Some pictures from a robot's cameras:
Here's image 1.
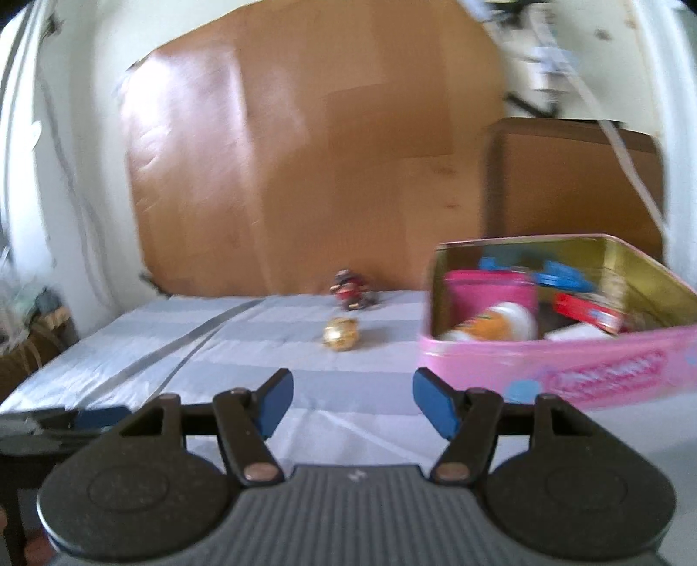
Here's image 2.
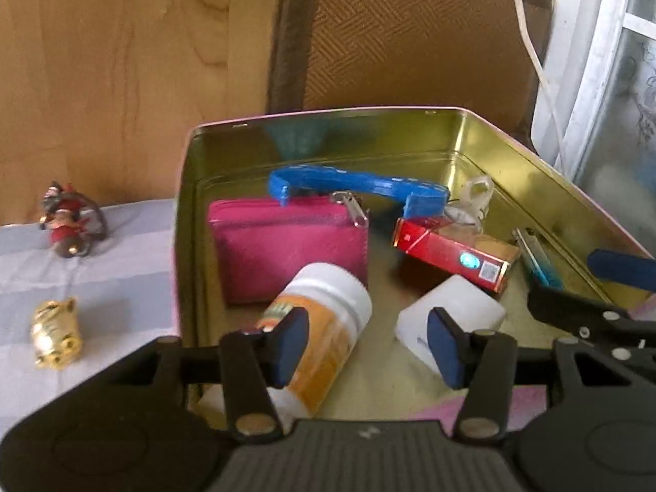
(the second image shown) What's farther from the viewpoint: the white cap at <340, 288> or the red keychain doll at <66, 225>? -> the red keychain doll
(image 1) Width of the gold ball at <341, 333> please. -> Looks like 1.6in.
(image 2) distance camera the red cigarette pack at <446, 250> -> The camera is 10.0in from the red cigarette pack at <446, 250>.
